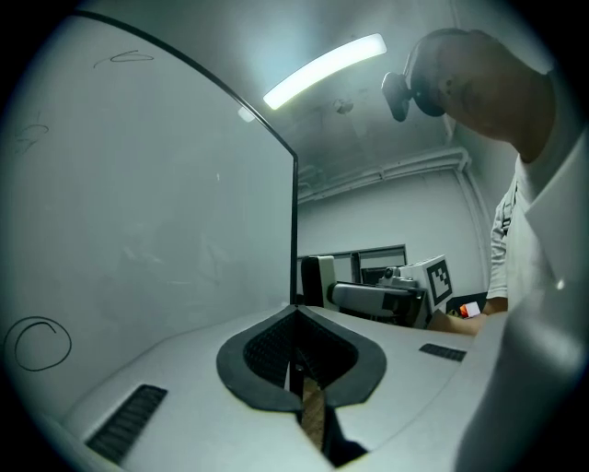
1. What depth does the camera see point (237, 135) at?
approx. 21.4cm
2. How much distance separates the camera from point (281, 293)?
approx. 26.4cm
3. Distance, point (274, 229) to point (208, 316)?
approx. 18.7cm
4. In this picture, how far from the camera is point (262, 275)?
approx. 23.3cm
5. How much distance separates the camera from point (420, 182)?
approx. 172.6cm
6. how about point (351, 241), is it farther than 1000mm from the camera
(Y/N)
Y
